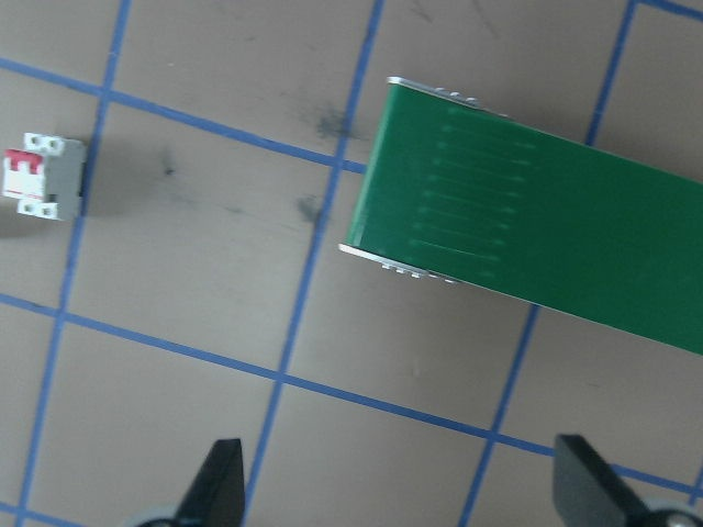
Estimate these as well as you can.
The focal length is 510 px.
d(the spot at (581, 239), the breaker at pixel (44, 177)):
19.3 inches
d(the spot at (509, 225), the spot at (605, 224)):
3.4 inches
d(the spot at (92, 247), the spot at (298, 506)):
14.2 inches
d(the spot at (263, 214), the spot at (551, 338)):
13.1 inches
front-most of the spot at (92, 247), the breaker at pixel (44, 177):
The breaker at pixel (44, 177)
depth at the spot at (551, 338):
21.4 inches
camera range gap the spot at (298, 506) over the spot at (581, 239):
4.4 inches
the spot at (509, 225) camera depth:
18.0 inches
